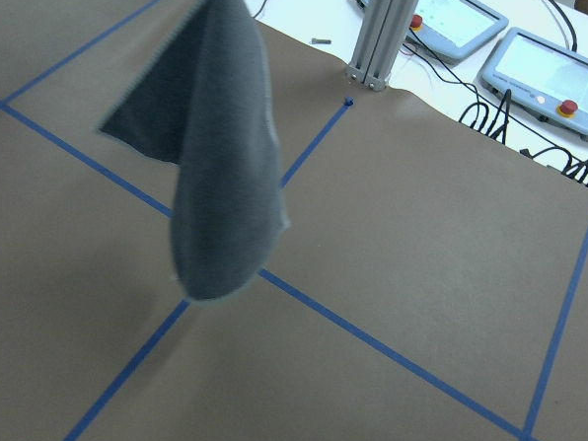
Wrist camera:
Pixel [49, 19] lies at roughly 746 millimeters from the camera.
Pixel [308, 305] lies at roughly 544 millimeters from the camera.
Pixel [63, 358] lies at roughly 477 millimeters from the camera.
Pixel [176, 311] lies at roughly 519 millimeters from the camera.
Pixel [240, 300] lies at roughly 535 millimeters from the camera.
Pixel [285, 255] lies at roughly 575 millimeters from the camera.
